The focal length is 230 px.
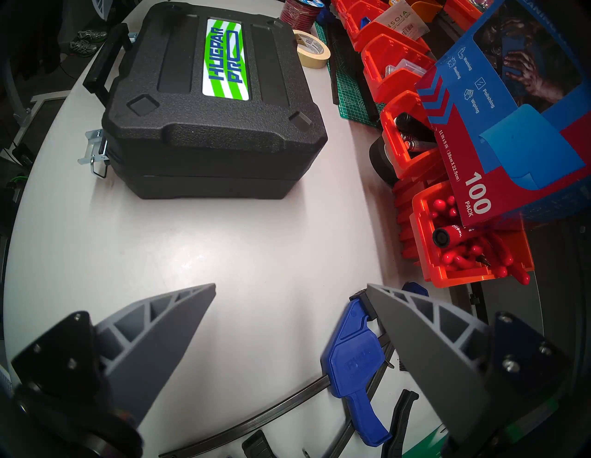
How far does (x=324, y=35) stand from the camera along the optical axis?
545 millimetres

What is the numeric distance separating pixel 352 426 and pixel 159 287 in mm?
264

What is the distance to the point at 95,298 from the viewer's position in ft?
0.634

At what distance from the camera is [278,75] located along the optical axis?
0.231 metres

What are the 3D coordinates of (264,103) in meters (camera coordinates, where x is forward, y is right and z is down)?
(0.206, -0.026, -0.117)

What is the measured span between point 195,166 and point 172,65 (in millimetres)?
101

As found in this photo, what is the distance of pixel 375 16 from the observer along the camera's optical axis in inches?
14.97

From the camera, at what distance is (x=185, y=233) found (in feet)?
0.818

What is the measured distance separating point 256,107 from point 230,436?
0.315 meters

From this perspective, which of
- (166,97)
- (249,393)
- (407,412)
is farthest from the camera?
(407,412)

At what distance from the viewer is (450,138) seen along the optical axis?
20.2 cm

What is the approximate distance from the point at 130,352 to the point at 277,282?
8.58 inches

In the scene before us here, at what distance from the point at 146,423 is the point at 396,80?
51.1 centimetres

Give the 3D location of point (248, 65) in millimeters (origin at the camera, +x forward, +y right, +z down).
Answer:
(221, -46, -171)

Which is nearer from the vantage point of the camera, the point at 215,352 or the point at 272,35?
the point at 215,352

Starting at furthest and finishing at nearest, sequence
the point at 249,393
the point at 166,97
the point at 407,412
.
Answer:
the point at 407,412 → the point at 249,393 → the point at 166,97

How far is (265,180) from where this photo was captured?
0.249 metres

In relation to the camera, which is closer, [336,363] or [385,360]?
[336,363]

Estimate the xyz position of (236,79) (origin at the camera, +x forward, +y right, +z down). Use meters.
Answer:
(0.207, -0.054, -0.146)

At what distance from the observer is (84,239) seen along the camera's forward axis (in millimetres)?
207

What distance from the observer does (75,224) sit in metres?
0.207

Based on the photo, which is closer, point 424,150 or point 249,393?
point 249,393

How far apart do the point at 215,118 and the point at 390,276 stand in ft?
1.019
